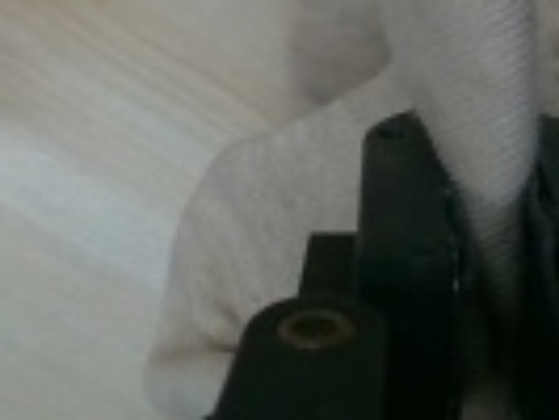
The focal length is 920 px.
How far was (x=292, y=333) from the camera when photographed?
0.243ft

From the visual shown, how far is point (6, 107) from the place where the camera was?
21.1 centimetres

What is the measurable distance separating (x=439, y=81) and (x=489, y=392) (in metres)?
0.034

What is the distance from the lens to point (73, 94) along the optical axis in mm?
209

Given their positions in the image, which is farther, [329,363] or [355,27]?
[355,27]

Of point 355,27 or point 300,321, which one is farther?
point 355,27

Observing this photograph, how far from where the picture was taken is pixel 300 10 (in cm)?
19.9

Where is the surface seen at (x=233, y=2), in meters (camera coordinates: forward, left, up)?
(0.202, 0.010, 0.046)

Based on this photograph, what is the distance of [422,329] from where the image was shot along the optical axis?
3.15 inches

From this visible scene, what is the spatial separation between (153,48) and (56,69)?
0.022 metres

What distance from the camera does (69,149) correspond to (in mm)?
212

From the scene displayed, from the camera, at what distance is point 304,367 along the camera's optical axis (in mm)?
69

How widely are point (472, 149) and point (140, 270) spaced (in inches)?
5.16

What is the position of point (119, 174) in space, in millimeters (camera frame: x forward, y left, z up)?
(212, 35, 8)

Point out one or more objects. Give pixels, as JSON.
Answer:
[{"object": "beige sock", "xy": [535, 6]}]

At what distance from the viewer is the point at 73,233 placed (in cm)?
21.5
